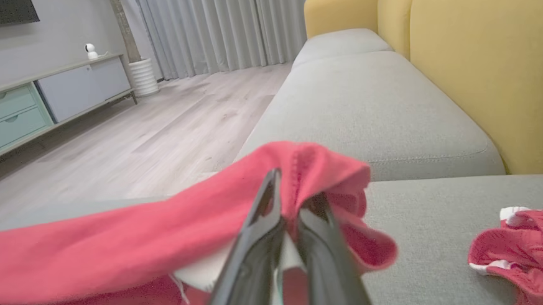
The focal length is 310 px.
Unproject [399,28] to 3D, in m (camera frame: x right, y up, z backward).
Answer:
(0.668, 0.651, -1.565)

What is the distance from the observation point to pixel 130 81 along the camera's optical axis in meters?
3.13

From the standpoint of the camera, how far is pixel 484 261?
274 mm

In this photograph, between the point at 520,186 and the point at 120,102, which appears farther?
the point at 120,102

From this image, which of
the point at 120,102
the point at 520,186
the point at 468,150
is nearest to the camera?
the point at 520,186

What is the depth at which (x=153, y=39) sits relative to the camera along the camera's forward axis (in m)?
4.02

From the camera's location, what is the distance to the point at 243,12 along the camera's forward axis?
11.985 feet

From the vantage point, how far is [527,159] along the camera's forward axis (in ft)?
1.72

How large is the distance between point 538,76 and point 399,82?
1.537 feet

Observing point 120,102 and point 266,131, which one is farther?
point 120,102

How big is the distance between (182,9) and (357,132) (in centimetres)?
377.2

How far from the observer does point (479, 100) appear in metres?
0.69

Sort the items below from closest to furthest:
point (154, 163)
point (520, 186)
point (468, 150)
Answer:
point (520, 186) < point (468, 150) < point (154, 163)

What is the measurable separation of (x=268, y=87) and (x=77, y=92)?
1.53 metres

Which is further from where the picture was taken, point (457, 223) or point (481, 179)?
point (481, 179)

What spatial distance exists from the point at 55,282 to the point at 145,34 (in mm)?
4383

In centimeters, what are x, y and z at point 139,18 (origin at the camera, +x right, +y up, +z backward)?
(-163.2, 165.2, -382.6)

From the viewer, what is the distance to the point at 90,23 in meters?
3.07

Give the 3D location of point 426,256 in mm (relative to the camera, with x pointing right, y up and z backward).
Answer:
(160, -107, -304)

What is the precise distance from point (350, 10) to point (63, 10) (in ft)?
8.34

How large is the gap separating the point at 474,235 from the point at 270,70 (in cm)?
332.3

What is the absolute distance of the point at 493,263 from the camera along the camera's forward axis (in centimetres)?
26.4

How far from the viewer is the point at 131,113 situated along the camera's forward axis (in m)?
2.83
